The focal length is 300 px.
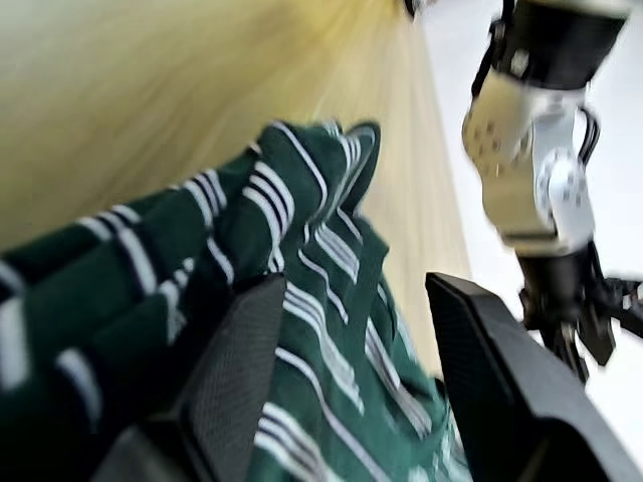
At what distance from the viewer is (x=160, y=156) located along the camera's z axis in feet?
0.353

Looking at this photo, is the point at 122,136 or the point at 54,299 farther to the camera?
the point at 122,136

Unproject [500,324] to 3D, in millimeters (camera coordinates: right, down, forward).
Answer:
(38, 15, 67)

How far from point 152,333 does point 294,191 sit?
0.067 meters

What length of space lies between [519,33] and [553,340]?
0.229 metres

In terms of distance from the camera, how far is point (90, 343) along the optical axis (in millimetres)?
70

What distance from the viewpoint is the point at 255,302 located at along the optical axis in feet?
0.261

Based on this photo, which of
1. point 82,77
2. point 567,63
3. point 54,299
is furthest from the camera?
point 567,63

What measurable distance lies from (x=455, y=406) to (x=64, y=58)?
5.92 inches

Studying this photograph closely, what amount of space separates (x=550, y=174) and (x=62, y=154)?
0.254m

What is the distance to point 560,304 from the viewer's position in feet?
0.798

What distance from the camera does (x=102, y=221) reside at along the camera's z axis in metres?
0.082

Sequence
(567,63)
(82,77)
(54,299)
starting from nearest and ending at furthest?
1. (54,299)
2. (82,77)
3. (567,63)

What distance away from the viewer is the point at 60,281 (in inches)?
2.74

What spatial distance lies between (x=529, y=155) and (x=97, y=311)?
9.49 inches

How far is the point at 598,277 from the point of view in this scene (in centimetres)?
22.9

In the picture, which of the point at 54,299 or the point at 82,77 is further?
the point at 82,77

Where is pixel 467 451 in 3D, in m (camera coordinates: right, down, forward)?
(0.033, 0.045, 0.071)

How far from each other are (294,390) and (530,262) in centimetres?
22.3

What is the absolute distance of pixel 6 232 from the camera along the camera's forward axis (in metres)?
0.073

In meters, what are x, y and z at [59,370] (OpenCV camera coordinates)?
(-0.058, 0.024, 0.066)

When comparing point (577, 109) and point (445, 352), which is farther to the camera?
point (577, 109)

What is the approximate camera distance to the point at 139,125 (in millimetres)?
106
